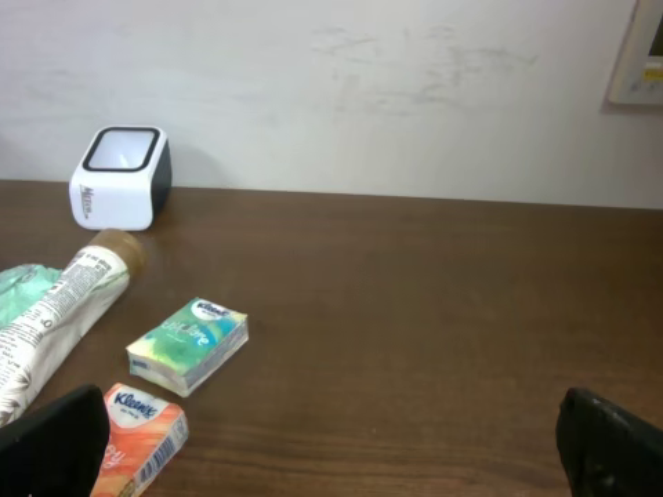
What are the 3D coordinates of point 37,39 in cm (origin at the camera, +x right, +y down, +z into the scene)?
(-36.1, -25.8, 54.2)

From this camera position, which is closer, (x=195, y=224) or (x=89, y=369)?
(x=89, y=369)

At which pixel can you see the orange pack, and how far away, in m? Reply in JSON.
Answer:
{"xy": [131, 428], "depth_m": 0.257}

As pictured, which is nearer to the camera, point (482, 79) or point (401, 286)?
point (401, 286)

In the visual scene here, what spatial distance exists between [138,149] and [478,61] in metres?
0.422

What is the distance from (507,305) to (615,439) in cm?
36.1

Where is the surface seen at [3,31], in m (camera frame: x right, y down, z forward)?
(-0.401, -0.266, 0.538)

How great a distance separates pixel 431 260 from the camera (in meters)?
0.483

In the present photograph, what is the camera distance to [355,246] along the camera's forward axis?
504 millimetres

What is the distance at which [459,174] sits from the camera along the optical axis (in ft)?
2.022

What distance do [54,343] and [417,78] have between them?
478mm

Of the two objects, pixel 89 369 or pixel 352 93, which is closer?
pixel 89 369

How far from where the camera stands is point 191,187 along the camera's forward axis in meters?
0.634

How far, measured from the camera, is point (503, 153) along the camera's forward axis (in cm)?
60.0

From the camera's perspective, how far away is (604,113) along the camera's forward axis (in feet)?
1.875

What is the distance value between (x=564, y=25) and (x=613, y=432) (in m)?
0.579

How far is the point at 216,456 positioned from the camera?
0.883 feet

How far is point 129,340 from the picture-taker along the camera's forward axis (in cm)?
35.5
